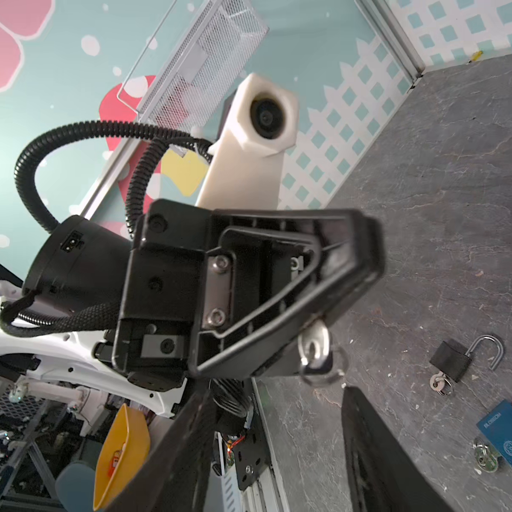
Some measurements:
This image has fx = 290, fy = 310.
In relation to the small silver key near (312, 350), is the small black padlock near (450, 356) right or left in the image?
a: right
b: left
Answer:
a
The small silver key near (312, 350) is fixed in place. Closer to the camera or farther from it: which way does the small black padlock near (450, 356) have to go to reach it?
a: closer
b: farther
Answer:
a
